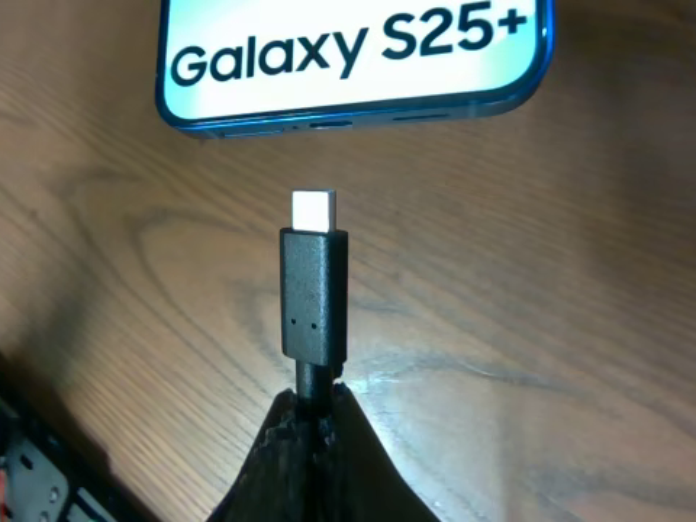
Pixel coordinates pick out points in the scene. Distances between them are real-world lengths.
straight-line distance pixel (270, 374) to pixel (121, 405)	0.125 meters
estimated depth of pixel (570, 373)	0.234 meters
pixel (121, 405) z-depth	0.323 meters
